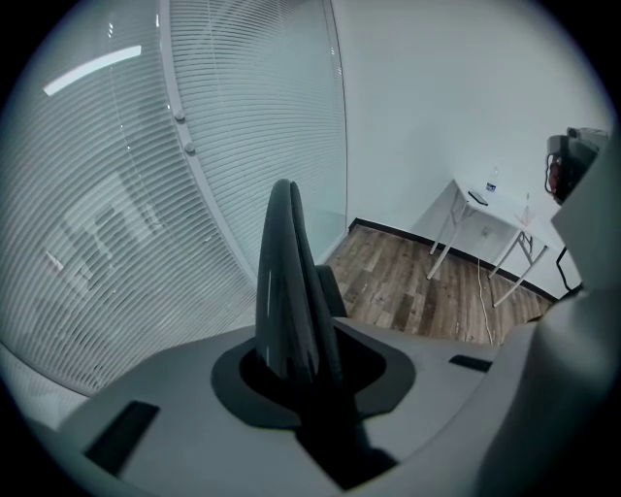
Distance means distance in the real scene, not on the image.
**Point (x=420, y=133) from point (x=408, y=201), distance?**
about 0.616 m

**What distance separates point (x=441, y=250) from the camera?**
about 1.255 m

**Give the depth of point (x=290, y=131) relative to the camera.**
about 0.627 m

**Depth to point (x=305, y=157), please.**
about 0.774 m

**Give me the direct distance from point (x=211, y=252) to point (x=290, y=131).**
about 0.695 m

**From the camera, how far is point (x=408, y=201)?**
about 1.220 m

